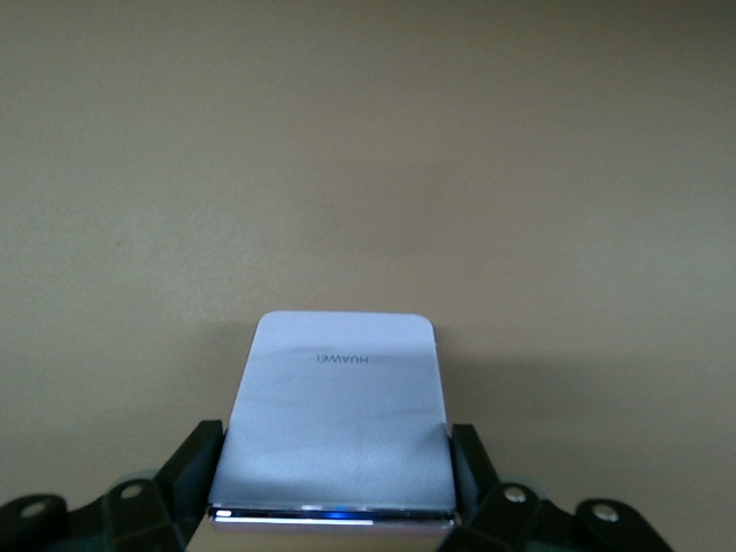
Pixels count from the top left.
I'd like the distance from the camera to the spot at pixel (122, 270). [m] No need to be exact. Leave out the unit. 0.23
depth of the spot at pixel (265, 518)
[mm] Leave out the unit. 122
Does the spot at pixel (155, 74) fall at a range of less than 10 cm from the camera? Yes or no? No.
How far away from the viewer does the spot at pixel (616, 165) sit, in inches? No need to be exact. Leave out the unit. 10
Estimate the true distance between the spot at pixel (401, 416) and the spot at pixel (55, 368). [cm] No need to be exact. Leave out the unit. 19
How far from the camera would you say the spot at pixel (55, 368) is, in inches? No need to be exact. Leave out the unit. 9
